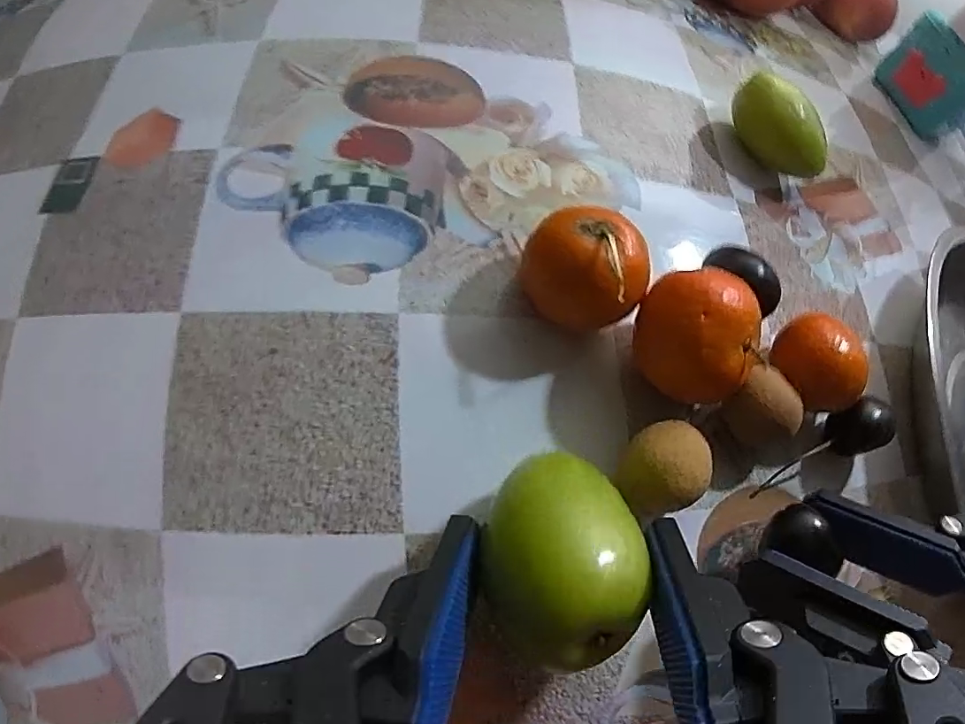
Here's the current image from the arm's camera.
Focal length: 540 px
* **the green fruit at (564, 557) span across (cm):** 3.5
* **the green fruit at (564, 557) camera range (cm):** 9.9
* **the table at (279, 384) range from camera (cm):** 13.4
